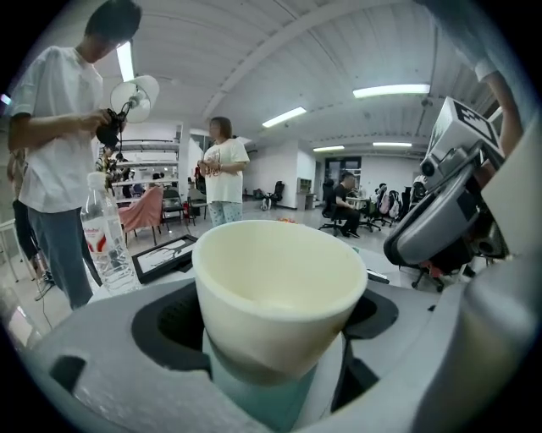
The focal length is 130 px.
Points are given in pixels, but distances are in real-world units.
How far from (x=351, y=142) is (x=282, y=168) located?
265.7 centimetres

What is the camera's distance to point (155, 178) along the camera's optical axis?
2.395 meters

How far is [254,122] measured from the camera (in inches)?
131.42

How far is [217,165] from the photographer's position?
3.359 ft

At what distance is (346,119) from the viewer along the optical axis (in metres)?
2.623

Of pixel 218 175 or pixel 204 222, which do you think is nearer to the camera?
pixel 218 175

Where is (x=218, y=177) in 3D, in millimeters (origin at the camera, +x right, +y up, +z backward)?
(-468, 351, -1086)

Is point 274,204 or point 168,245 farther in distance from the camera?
point 274,204

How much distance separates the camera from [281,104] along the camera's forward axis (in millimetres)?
2430

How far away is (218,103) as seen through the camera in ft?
7.254

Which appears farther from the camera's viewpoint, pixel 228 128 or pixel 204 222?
pixel 204 222

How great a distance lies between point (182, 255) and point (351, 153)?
20.533 feet

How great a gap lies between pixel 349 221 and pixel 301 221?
1367 millimetres

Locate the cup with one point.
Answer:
[275, 288]

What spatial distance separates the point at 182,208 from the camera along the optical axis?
8.178 feet

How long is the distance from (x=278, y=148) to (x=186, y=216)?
4021mm

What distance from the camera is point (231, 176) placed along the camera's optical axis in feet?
3.611

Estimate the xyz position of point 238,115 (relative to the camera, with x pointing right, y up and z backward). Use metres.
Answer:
(-0.886, 2.766, -2.932)
